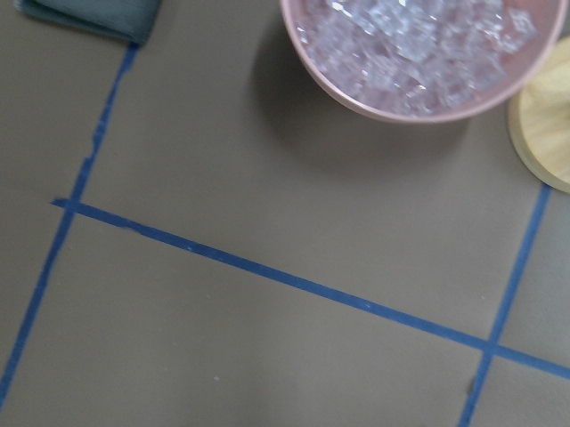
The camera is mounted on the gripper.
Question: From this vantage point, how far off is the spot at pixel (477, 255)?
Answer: 37.5 centimetres

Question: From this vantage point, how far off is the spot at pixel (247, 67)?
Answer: 37.6 centimetres

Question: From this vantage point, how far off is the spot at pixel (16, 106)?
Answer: 37.2 centimetres

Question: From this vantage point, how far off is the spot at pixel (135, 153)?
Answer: 37.3 centimetres

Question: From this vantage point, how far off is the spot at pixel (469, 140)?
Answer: 37.7 centimetres

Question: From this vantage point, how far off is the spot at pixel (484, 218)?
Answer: 37.6 centimetres

